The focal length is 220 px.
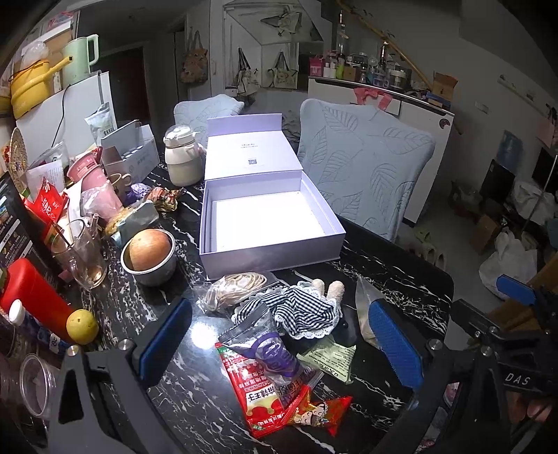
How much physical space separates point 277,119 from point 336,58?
4.563 feet

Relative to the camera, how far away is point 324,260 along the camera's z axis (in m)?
0.350

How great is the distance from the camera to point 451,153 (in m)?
1.626

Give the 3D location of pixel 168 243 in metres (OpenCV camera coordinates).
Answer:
(-0.167, 0.012, 0.295)

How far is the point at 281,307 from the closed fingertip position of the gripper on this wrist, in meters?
0.101

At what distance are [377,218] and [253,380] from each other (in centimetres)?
56.0

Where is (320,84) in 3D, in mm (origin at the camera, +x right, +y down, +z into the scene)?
(342, -1219, 1388)

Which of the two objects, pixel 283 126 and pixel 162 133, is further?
pixel 162 133

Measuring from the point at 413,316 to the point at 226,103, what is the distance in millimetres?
797

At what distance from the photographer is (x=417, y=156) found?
47.9 cm

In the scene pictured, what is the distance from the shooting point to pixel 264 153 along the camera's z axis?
1.658 feet

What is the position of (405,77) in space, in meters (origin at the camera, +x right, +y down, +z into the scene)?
(0.971, -1.218, 1.079)

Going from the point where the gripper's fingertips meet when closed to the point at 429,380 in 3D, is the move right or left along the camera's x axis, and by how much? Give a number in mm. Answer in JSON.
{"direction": "right", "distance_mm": 50}

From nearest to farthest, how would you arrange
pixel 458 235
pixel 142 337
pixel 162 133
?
pixel 142 337 < pixel 458 235 < pixel 162 133

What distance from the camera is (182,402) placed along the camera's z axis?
18.0cm

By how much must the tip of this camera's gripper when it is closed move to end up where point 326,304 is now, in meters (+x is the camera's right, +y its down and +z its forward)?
(0.054, 0.041, 0.095)

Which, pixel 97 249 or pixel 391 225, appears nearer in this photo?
pixel 97 249

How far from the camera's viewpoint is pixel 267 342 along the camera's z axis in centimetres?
18.9

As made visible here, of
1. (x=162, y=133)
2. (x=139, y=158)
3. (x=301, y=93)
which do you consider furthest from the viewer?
(x=162, y=133)

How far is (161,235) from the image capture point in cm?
29.1

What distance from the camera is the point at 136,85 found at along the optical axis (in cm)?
225.5

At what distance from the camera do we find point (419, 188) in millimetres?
1348

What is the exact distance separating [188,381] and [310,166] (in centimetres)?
66.8

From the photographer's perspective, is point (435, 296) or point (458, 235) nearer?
point (435, 296)

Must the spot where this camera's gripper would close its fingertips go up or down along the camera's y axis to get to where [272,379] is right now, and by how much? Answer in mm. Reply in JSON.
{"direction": "down", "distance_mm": 113}

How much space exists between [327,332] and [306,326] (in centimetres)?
2.5

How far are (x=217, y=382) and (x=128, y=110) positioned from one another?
3942 millimetres
